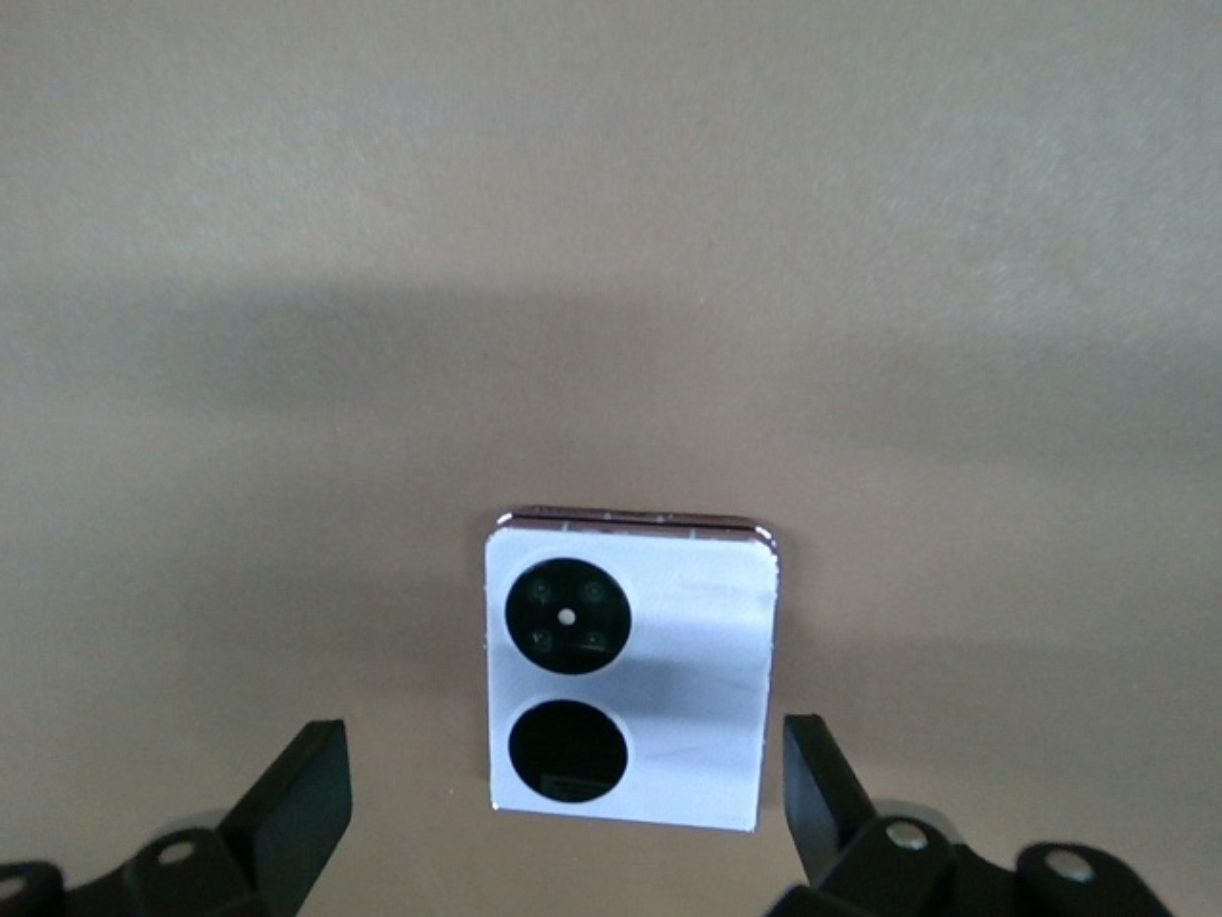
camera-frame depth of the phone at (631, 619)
18.2 cm.
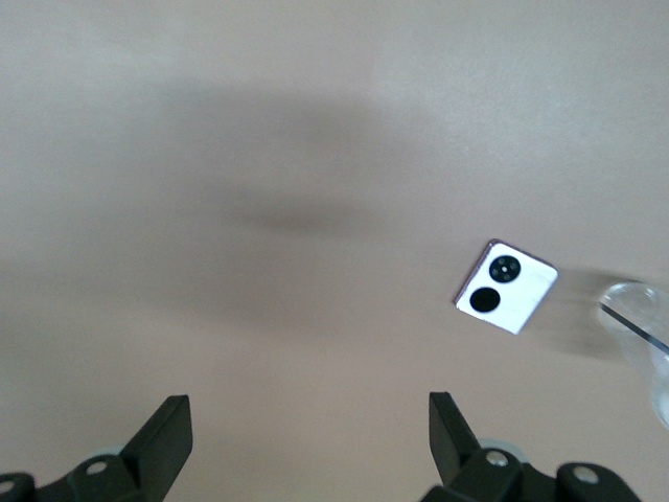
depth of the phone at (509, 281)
43.4 cm.
